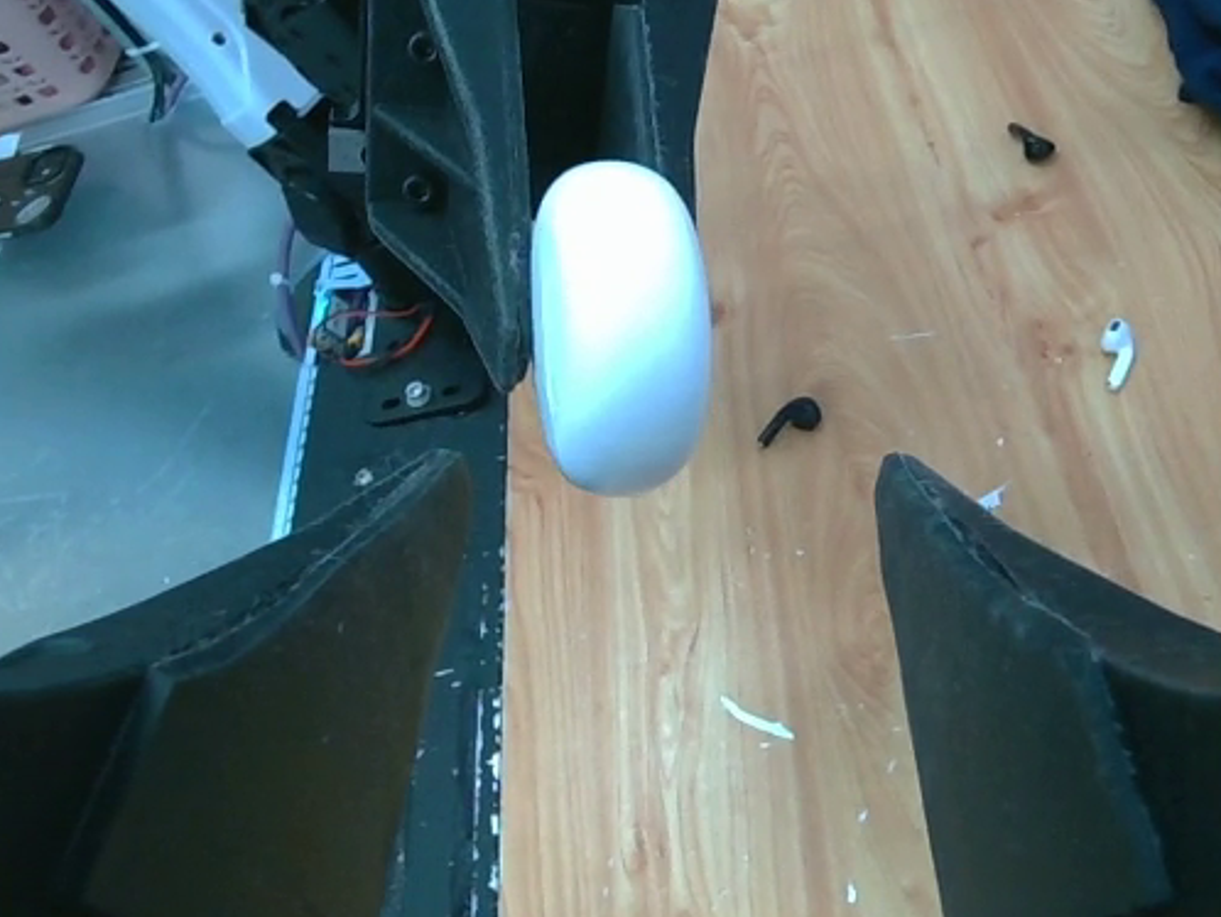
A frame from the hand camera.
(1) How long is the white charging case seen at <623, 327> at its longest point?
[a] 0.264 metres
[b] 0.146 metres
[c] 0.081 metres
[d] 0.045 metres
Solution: [d] 0.045 metres
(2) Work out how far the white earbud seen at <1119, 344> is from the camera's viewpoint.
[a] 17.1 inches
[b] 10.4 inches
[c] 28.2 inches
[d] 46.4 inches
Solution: [a] 17.1 inches
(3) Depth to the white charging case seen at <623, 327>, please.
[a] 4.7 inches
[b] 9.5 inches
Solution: [a] 4.7 inches
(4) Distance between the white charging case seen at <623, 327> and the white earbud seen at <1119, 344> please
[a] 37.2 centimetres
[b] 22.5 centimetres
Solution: [a] 37.2 centimetres
